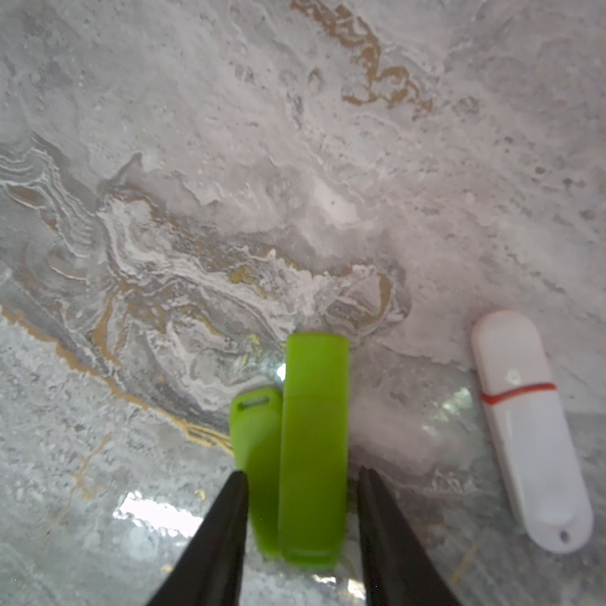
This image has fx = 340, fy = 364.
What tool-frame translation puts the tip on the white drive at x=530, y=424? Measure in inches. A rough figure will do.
Roughly 2 in right, 1 in up and 0 in forward.
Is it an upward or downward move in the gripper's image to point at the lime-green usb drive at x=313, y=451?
Go up to aim at the lime-green usb drive at x=313, y=451.
